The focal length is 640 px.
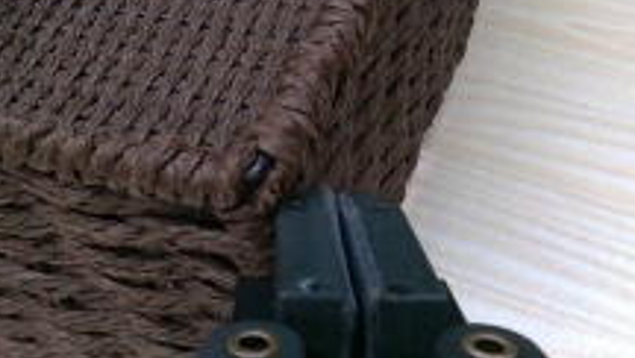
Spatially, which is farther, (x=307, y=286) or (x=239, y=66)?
(x=239, y=66)

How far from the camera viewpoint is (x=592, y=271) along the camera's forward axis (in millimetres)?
220

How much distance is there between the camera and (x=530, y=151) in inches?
10.11

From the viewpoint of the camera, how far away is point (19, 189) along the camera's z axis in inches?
4.21

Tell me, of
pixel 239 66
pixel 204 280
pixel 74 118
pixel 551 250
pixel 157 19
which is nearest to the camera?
pixel 204 280

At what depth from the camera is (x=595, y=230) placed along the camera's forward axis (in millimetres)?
231

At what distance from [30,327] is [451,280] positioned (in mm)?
133

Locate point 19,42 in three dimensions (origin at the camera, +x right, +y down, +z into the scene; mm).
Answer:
(-145, -67, 302)

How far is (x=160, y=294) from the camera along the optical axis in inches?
4.57

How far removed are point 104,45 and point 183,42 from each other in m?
0.039

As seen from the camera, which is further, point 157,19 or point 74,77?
point 157,19

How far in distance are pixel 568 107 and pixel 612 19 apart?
0.230ft

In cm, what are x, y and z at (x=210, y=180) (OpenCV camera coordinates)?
(-1.4, 0.0, 8.3)

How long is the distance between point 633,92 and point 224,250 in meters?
0.245

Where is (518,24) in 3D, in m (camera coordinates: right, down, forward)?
(0.094, -0.073, 0.311)

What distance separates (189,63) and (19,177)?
19.5cm

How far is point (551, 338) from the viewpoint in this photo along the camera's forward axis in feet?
0.668

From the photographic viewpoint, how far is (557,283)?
0.217 meters

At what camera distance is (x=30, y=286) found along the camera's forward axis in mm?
136

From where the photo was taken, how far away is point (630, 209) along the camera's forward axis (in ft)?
0.779

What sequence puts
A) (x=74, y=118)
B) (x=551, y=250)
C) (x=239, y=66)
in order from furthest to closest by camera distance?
1. (x=239, y=66)
2. (x=74, y=118)
3. (x=551, y=250)

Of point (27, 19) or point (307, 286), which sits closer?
point (307, 286)

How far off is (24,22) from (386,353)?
30.5cm
